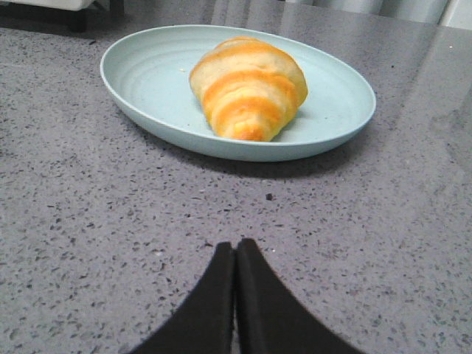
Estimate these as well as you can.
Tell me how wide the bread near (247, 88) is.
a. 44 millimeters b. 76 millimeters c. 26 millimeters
b.
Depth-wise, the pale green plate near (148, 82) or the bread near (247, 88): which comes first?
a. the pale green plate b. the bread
b.
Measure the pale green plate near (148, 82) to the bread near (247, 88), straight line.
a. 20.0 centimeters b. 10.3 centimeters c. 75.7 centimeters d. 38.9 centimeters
b.
